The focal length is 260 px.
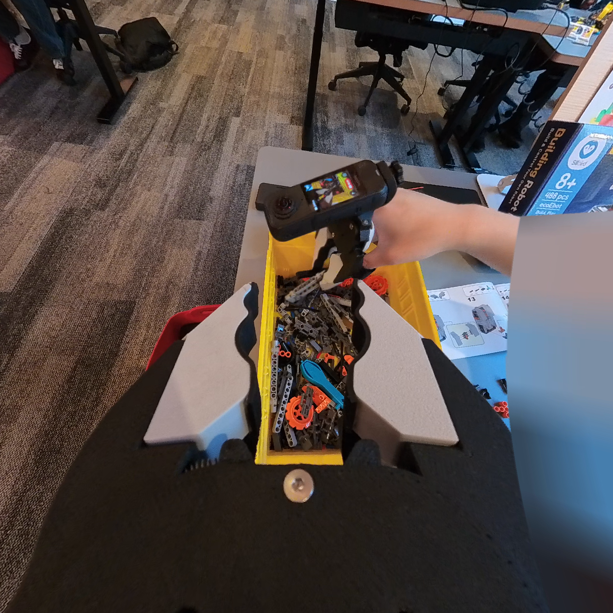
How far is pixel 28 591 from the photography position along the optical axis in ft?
0.14

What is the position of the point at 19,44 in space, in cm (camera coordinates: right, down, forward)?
(-185.9, -169.8, 166.7)

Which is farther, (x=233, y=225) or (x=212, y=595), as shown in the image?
(x=233, y=225)

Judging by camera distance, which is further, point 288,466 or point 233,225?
point 233,225

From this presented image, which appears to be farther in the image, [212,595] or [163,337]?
[163,337]

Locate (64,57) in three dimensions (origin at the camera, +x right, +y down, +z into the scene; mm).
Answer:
(-1587, -1637, 1690)

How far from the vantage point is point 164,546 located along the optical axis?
43 millimetres

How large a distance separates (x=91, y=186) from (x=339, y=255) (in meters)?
1.73

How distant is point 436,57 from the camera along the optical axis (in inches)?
107.11

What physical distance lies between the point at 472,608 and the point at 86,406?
1260mm

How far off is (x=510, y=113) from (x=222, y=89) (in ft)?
7.93

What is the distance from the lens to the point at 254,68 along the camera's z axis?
85.70 inches

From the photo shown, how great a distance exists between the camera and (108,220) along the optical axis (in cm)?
131.1

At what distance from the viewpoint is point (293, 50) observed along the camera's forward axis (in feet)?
7.90

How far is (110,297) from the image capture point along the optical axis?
1.13 meters

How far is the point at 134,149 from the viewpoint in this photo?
1.57 m

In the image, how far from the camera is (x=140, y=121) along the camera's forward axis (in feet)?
5.55

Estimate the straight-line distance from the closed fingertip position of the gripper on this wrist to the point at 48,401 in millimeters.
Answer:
1262

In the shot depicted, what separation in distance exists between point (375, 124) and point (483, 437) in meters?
2.48

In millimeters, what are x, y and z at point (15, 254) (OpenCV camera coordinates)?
(-1320, -237, 1166)

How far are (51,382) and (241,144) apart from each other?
5.385 feet

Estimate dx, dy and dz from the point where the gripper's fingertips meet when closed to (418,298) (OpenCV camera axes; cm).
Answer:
(15.4, 0.4, 19.9)

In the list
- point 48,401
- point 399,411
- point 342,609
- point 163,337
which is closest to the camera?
point 342,609

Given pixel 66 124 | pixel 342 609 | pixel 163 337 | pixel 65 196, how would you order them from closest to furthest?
pixel 342 609 → pixel 163 337 → pixel 65 196 → pixel 66 124

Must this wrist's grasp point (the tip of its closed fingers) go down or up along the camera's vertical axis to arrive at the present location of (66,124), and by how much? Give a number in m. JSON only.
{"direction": "up", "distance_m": 1.113}

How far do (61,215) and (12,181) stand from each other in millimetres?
372

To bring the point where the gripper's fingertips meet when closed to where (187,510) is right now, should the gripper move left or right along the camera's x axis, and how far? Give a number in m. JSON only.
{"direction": "left", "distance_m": 0.021}
